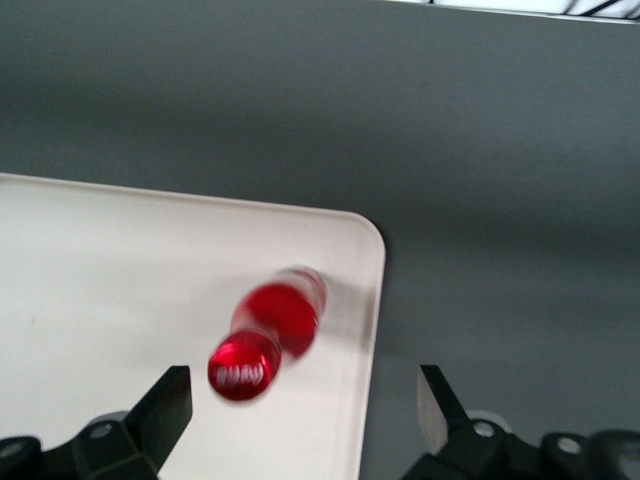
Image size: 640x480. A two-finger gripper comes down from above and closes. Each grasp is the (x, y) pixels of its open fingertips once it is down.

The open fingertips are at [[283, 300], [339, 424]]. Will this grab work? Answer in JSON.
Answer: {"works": false, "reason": "slips"}

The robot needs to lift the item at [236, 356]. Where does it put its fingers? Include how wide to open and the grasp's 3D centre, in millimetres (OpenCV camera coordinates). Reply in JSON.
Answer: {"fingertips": [[209, 323], [298, 376]], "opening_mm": 51, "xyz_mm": [-34, 54, 188]}

